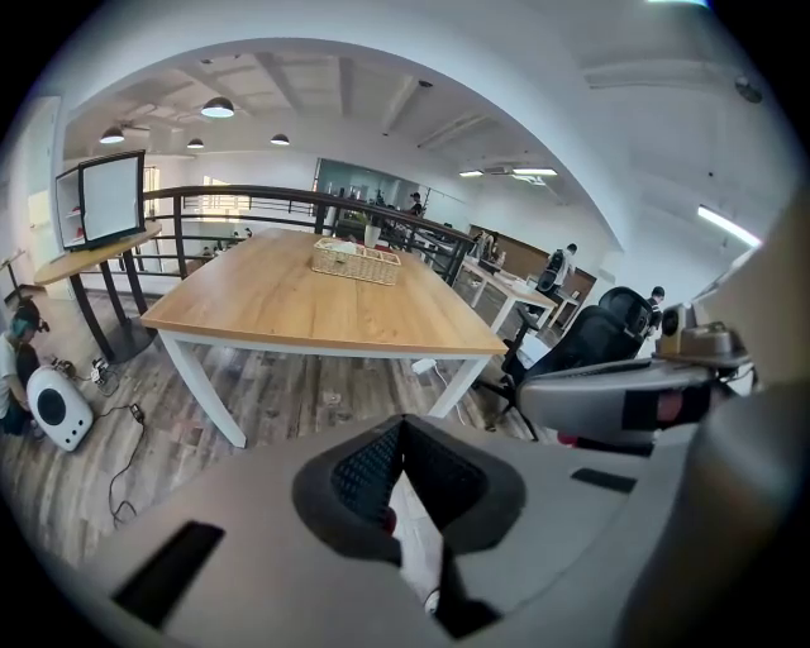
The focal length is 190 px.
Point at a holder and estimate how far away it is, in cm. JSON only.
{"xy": [357, 261], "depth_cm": 62.0}
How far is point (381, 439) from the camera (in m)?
0.08
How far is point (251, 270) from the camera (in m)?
0.50
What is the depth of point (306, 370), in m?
1.12
